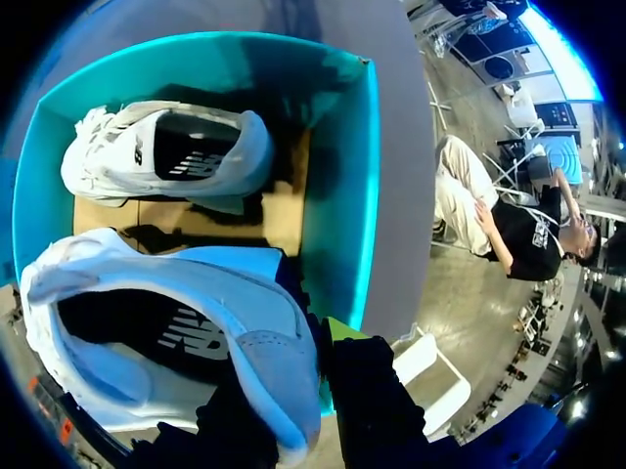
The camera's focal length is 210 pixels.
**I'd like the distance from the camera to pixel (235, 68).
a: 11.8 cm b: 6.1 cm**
a

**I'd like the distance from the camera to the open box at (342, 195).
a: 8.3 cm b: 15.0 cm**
b

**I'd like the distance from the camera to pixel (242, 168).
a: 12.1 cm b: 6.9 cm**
a

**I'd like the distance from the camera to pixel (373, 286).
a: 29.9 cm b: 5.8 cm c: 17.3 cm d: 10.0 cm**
a

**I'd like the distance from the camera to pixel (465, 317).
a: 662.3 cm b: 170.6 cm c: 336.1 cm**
b

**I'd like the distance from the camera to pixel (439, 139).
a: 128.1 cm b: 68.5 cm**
a

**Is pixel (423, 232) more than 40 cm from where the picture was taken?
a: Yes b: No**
b

